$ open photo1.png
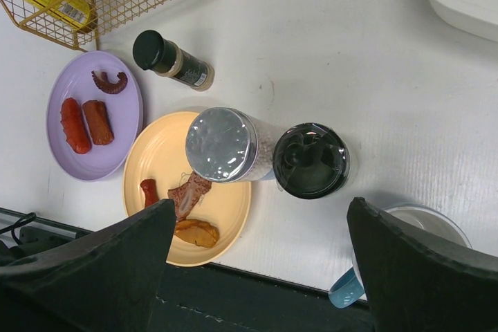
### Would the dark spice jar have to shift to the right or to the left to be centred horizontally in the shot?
Right.

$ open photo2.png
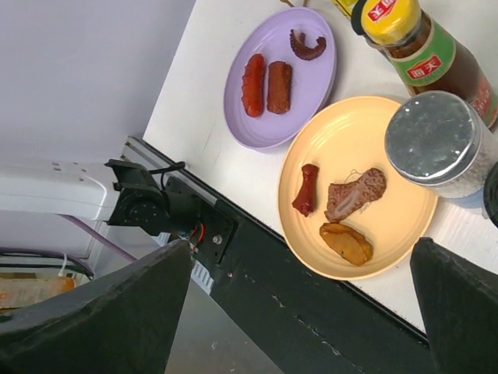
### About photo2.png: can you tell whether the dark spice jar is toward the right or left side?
Right.

